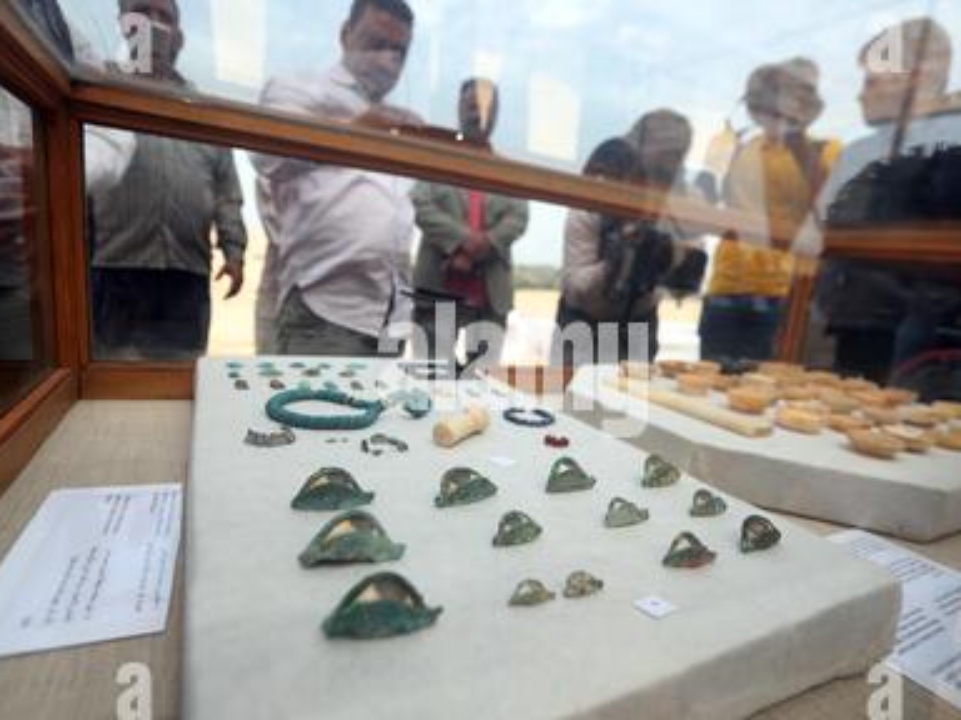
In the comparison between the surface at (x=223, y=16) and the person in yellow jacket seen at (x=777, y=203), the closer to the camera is the surface at (x=223, y=16).
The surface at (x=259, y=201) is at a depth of 1.92 m.
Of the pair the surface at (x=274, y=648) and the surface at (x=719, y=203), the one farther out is the surface at (x=719, y=203).
